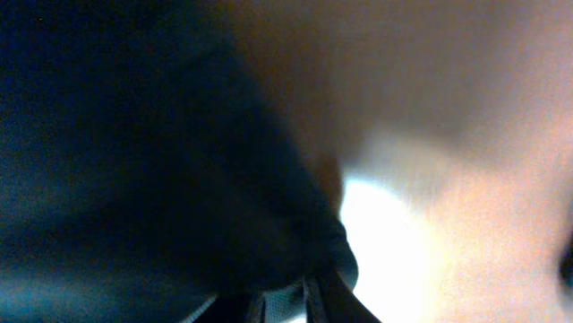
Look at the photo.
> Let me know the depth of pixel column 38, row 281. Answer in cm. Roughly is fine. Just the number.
12
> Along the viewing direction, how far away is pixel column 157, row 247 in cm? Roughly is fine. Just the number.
12
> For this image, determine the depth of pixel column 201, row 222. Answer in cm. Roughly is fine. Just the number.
11
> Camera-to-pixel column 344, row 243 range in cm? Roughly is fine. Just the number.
12
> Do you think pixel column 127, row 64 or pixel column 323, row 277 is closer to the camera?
pixel column 323, row 277
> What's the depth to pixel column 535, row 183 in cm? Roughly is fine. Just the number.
10
